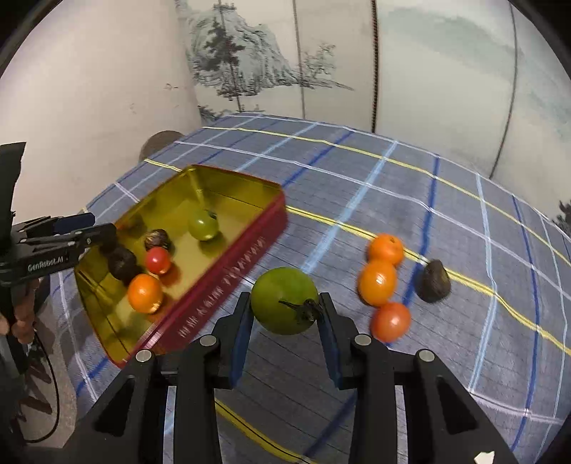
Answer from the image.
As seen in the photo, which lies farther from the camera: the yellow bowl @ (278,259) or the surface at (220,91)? Yellow bowl not visible
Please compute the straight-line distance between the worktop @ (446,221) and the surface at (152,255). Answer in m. 0.368
